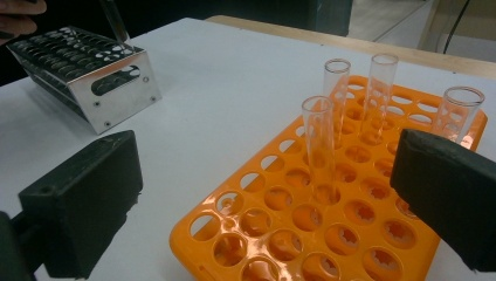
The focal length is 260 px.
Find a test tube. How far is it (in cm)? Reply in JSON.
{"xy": [381, 73], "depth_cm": 15.7}
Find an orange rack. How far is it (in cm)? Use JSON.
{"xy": [259, 233], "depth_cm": 15.3}
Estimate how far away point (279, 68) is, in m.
0.404
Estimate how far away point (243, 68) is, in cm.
41.7
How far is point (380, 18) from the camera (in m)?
2.446
